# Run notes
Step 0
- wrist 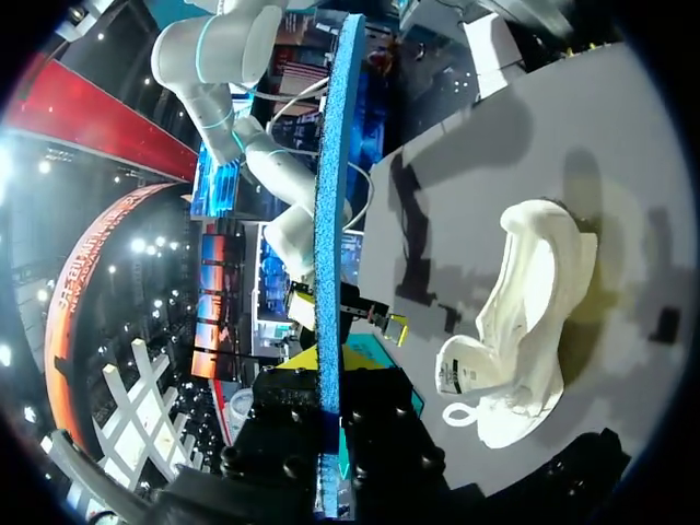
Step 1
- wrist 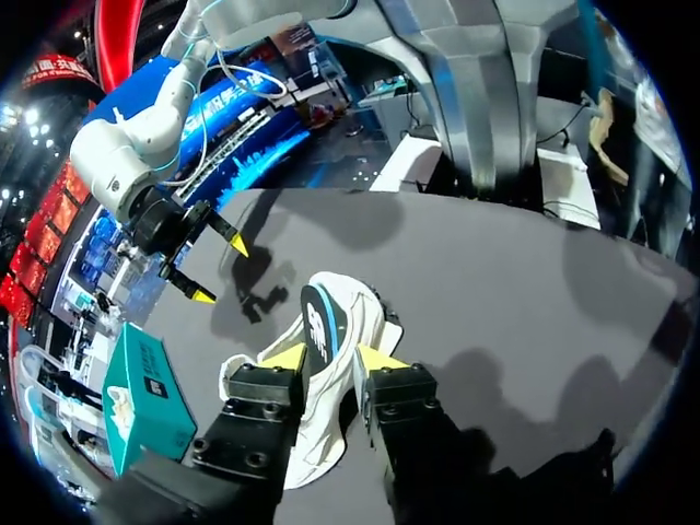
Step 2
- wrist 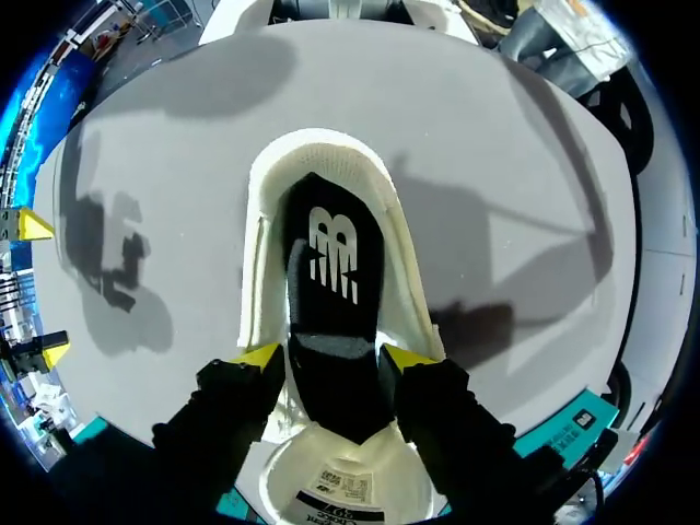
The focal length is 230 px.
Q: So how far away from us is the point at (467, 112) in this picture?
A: It's about 0.175 m away.
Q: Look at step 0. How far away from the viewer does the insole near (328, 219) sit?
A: About 0.064 m.
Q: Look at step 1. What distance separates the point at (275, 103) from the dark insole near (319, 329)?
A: Roughly 3.212 m.
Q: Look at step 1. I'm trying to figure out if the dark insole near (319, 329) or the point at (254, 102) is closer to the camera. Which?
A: It looks like the dark insole near (319, 329) is nearer.
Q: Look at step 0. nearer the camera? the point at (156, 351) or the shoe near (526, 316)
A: The nearer one is the shoe near (526, 316).
